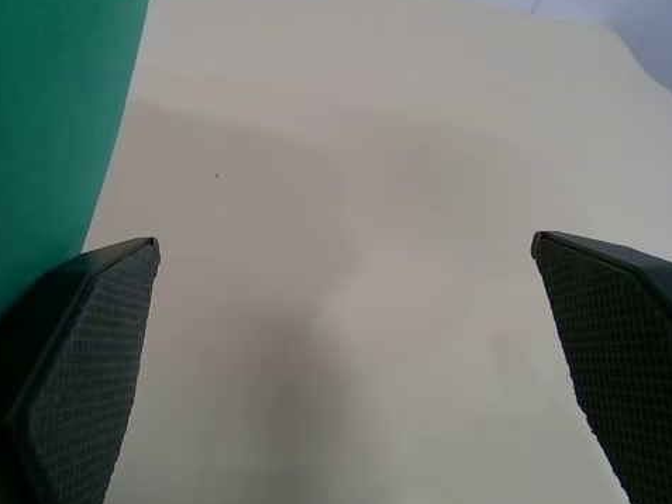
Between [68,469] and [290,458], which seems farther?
[290,458]

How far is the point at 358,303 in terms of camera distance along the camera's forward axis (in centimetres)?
17.4

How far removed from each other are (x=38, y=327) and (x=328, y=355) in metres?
0.101

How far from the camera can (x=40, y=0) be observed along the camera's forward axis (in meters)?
0.060

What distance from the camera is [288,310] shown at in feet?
0.535

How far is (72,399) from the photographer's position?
0.208ft

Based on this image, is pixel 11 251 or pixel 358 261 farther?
pixel 358 261

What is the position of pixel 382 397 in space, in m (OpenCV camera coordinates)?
(0.012, 0.039, 0.150)

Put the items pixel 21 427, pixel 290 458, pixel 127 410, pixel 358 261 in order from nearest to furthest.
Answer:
pixel 21 427 < pixel 127 410 < pixel 290 458 < pixel 358 261

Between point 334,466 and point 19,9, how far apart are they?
11.3 centimetres

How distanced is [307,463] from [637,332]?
83 mm

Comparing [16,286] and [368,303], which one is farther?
[368,303]

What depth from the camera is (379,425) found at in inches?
5.67

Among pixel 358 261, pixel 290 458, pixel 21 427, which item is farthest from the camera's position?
pixel 358 261

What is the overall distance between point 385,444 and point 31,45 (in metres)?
0.117

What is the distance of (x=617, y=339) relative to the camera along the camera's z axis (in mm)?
79

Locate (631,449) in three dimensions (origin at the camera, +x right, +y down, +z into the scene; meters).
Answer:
(0.039, 0.026, 0.076)

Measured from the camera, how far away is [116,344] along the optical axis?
0.254 feet

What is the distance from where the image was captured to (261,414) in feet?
0.446

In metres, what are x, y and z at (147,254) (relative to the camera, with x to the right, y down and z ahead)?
(-0.031, 0.000, 0.090)

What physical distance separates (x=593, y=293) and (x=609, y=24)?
53.8 cm

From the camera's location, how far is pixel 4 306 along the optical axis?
0.065m
